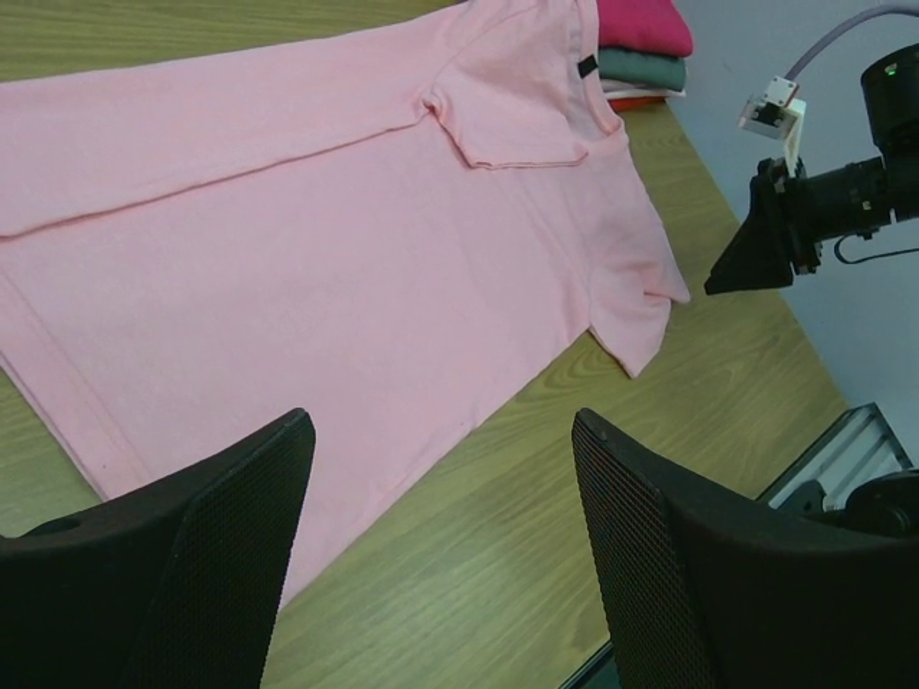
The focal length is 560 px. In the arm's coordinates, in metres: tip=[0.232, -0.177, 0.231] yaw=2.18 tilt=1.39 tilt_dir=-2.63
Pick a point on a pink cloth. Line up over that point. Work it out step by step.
Pink cloth: pixel (240, 244)
Where the gripper would land: (267, 540)
Error right in the image ≈ -0.049 m
Error up in the image ≈ 0.185 m
Image right, in the arm's axes = (cos(yaw), sin(yaw)) = (cos(2.18), sin(2.18)) = (-0.572, 0.820)
Image up, in the arm's axes = (-sin(yaw), cos(yaw)) = (-0.820, -0.572)
Move = error right · image right + error up · image up = -0.049 · (-0.572, 0.820) + 0.185 · (-0.820, -0.572) = (-0.124, -0.146) m
Goal = tip + move = (0.232, -0.177) + (-0.124, -0.146) = (0.108, -0.323) m
Distance to move = √((-0.124)² + (-0.146)²) = 0.192 m
Lined up already (within 0.02 m)? 0.192 ≥ 0.02, so no
